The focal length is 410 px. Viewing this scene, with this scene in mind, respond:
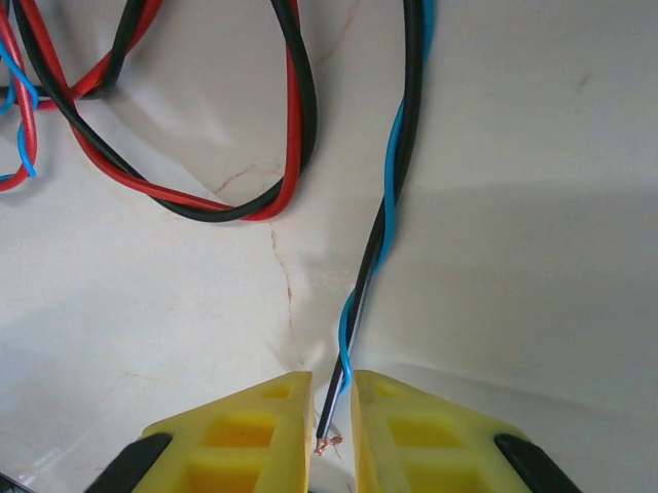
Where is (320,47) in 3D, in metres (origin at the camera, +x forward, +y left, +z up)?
(0.083, 0.001, 0.041)

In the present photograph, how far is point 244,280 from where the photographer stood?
118mm

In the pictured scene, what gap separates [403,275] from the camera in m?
0.10

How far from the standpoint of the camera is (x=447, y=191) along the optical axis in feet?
0.27

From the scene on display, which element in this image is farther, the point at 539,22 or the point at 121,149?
the point at 121,149

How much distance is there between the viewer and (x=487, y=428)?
2.60 inches

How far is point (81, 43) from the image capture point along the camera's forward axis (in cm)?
11.1

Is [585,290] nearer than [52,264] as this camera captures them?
Yes

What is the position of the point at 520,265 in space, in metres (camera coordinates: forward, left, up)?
(0.082, -0.039, -0.004)

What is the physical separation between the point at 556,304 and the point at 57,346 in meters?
0.21

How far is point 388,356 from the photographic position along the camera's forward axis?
106mm

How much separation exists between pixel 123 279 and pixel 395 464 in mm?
123

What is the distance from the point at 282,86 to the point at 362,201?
0.03 m

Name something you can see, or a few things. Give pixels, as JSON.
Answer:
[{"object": "cables", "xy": [399, 154]}]

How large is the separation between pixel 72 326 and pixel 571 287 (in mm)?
189

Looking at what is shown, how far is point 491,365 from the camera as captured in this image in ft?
0.31

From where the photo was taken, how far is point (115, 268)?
0.476 ft
